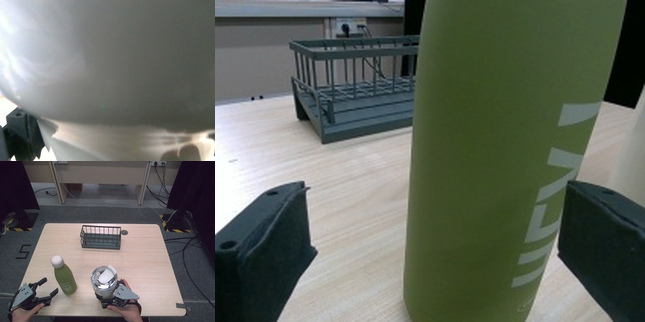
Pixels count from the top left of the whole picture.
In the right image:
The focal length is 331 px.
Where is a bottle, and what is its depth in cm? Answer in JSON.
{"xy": [504, 168], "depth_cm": 10.9}
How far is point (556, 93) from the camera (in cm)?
9.8
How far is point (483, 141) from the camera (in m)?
0.11
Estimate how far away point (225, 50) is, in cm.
142.9
